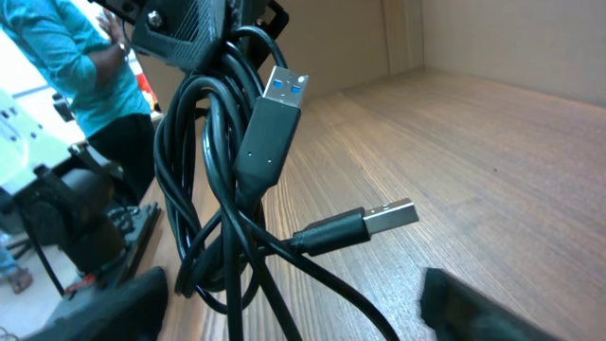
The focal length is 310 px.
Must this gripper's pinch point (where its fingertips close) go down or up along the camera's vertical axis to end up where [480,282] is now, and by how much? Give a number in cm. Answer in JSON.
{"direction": "down", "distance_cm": 6.6}

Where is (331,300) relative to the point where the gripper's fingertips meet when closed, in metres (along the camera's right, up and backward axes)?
(0.031, -0.092, -0.203)

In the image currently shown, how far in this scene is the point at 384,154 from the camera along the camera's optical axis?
51.5cm

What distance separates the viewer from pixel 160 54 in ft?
0.476

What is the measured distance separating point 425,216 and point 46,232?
431mm

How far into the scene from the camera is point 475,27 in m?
0.677

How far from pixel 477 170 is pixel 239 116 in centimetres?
40.1

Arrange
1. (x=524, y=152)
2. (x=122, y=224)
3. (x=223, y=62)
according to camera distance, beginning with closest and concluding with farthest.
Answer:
(x=223, y=62)
(x=524, y=152)
(x=122, y=224)

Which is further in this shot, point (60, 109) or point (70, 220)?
point (60, 109)

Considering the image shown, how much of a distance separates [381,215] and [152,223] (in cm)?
49.2

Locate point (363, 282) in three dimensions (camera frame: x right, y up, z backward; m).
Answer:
(0.063, -0.113, -0.307)

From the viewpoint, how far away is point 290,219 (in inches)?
16.94

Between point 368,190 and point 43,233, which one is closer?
point 43,233

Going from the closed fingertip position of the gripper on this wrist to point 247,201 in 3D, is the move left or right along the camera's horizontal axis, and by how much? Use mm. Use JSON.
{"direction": "left", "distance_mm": 19}

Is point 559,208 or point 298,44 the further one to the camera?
point 298,44

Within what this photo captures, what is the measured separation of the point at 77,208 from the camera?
0.339 metres

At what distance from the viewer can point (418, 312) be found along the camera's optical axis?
0.265 metres

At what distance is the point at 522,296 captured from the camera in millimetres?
253

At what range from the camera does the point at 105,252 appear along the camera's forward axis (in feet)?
1.267

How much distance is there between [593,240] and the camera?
0.281 m

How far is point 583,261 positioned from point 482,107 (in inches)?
14.98

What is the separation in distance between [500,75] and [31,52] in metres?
1.340

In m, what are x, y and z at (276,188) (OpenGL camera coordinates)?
(-0.040, -0.030, -0.514)

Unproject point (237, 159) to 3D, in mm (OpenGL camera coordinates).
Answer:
(-23, 4, -112)

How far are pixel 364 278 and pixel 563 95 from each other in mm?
514

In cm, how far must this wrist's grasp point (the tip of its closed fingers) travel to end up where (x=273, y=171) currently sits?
3.9

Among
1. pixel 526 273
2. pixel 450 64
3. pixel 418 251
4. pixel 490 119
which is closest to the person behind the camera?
pixel 526 273
